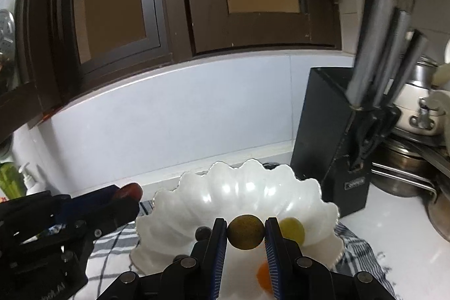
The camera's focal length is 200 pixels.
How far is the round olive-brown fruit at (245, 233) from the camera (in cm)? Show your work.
Physical size ≈ 2.1 cm
Endpoints: (245, 214), (245, 250)
Size in pixels = 250 - 214 = 36 px
Distance = focal length · physical size / size in pixels = 200 · 2.1 / 36 = 11.7 cm
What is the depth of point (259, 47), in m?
0.376
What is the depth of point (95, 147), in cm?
33.0
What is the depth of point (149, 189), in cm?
39.5
